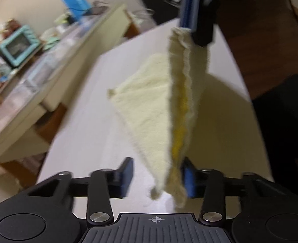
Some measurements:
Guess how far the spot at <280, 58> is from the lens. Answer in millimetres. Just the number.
1073

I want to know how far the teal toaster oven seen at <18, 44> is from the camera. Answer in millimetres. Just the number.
1467

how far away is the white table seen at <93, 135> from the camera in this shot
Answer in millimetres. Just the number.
321

